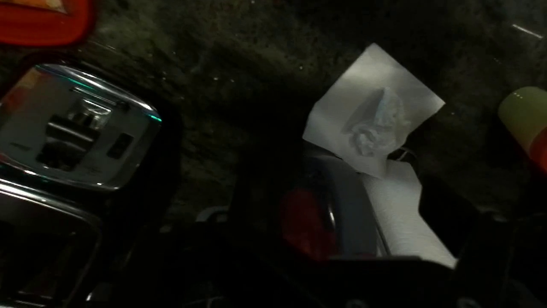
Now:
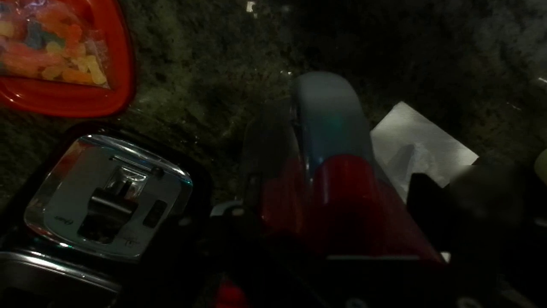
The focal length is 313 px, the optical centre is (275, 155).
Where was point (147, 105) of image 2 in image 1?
[109, 36]
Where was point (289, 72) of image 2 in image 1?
[260, 3]
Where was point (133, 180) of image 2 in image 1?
[96, 113]
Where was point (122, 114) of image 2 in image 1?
[82, 45]
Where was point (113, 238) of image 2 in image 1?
[74, 166]
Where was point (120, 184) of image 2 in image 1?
[82, 116]
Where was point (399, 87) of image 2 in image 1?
[373, 25]
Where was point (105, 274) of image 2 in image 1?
[68, 200]
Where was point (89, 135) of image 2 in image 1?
[46, 64]
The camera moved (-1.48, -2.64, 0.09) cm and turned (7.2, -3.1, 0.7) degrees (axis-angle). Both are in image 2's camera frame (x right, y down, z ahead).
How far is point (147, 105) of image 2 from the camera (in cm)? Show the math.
Match in image 1: (109, 36)
Lens distortion: small
Without the rotation = (109, 36) rotated by (-7.2, 3.1, -0.7) degrees = (135, 83)
Parallax in y = 83 − 105 = -22 px
Pixels from centre = 83 − 155 = -72 px
Depth = (focal length × move down − pixels from centre × move ahead) / parallax = (313 × (-2.64) − (-72) × 0.09) / (-22) = (-826.32 − (-6.48)) / (-22) = -819.84 / (-22) = 37.3 cm
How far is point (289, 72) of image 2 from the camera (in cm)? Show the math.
Match in image 1: (260, 3)
Lens distortion: small
Without the rotation = (260, 3) rotated by (-7.2, 3.1, -0.7) degrees = (276, 49)
Parallax in y = 49 − 72 = -23 px
Pixels from centre = 49 − 155 = -106 px
Depth = (focal length × move down − pixels from centre × move ahead) / parallax = (313 × (-2.64) − (-106) × 0.09) / (-23) = (-826.32 − (-9.54)) / (-23) = -816.78 / (-23) = 35.5 cm
